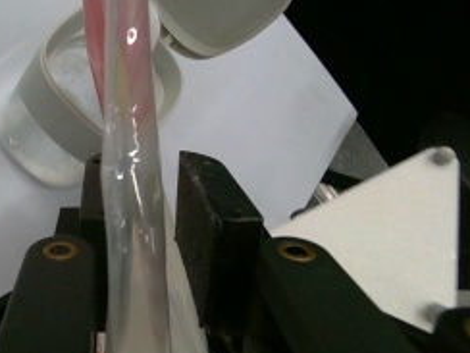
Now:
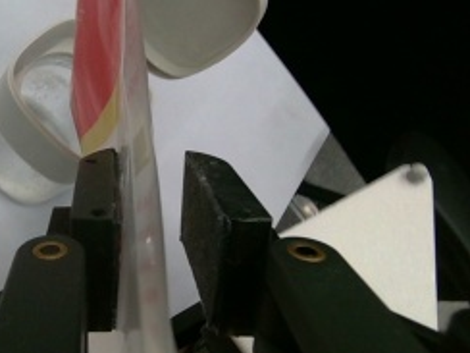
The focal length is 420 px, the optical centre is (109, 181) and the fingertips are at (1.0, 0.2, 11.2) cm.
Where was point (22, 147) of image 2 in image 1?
[53, 130]
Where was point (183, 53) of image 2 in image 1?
[212, 31]
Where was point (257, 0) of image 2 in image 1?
out of view
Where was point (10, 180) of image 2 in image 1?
[40, 164]
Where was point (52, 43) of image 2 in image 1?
[78, 26]
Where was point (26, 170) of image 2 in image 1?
[56, 153]
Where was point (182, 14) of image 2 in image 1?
out of view
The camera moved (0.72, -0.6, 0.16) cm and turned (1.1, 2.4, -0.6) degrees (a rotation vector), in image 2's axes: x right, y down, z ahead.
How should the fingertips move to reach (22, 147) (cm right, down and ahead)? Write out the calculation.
In image 1: (53, 130)
Lens distortion: small
With the camera's turn undone = (53, 130) rotated by (-1.1, -2.4, 0.6) degrees = (36, 137)
Disparity in x = 36 - 22 = 14 px
Pixels from centre = 36 - 109 = -73 px
Depth = (focal length * move right - pixels from centre * move ahead) / disparity = (420 * 0.72 - (-73) * 0.16) / 14 = (302.4 - (-11.68)) / 14 = 314.08 / 14 = 22.4 cm
Right of the camera = (x - centre x) * depth / focal length = (22 - 109) * 22.4 / 420 = -4.6 cm
Down from the camera = (y - centre y) * depth / focal length = (147 - 181) * 22.4 / 420 = -1.8 cm
Offset = (right, down, depth) - fingertips = (-4.6, -1.8, 22.4) - (1.0, 0.2, 11.2) = (-5.6, -2.0, 11.2) cm
Would closing now pinch that exact spot? no
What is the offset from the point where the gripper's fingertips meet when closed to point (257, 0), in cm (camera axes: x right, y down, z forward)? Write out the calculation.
In image 1: out of view, so can't triangulate
Depth by eye: about 18.7 cm
Right of the camera = (x - centre x) * depth / focal length = (257 - 109) * 18.7 / 420 = 6.6 cm
Down from the camera = (y - centre y) * depth / focal length = (0 - 181) * 18.7 / 420 = -8.1 cm
Offset = (right, down, depth) - fingertips = (6.6, -8.1, 18.7) - (1.0, 0.2, 11.2) = (5.6, -8.3, 7.5) cm
Would closing now pinch that exact spot? no
